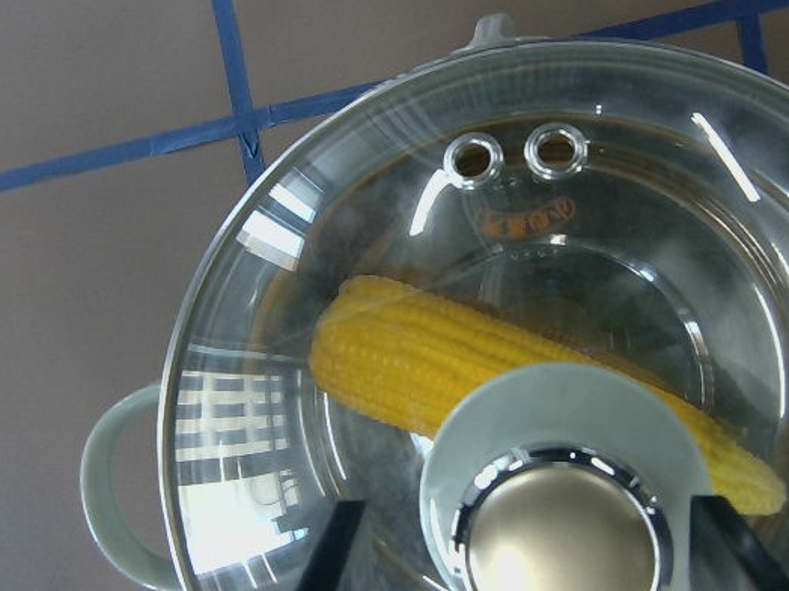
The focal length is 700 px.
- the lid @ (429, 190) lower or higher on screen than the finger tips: higher
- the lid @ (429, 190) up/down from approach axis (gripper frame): up 78 mm
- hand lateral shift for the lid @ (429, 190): left 28 mm
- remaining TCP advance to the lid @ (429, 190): 87 mm
